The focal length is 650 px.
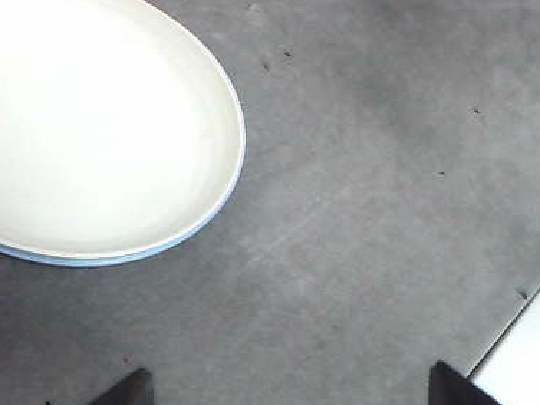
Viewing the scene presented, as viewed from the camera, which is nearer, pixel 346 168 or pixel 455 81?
pixel 346 168

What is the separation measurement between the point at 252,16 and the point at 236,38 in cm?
2.8

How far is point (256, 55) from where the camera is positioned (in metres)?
0.489

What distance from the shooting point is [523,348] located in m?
0.439

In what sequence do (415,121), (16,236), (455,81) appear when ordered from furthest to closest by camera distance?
(455,81)
(415,121)
(16,236)

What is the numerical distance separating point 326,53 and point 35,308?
0.291m

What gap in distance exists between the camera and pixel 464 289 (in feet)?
1.470

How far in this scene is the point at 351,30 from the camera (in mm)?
536

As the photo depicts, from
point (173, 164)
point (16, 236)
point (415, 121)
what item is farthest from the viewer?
point (415, 121)

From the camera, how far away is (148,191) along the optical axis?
1.322 feet

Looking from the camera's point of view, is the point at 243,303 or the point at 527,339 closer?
the point at 243,303

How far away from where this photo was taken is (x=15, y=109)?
40.2 cm

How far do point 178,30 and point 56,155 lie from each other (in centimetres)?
13.3

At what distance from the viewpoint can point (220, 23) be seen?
1.620 feet

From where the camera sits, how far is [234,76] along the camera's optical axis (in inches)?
18.65

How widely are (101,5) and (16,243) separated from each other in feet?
0.601

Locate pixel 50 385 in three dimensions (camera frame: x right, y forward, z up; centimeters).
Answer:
(-11.2, 33.6, -9.4)

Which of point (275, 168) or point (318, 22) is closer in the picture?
point (275, 168)

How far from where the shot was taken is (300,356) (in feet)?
1.267

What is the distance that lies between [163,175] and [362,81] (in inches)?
7.46

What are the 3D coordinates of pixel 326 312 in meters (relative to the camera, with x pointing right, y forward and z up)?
(0.036, 0.406, -0.069)

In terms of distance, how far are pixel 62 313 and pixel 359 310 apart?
7.07 inches

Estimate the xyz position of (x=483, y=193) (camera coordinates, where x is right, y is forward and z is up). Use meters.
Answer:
(0.164, 0.497, 0.007)
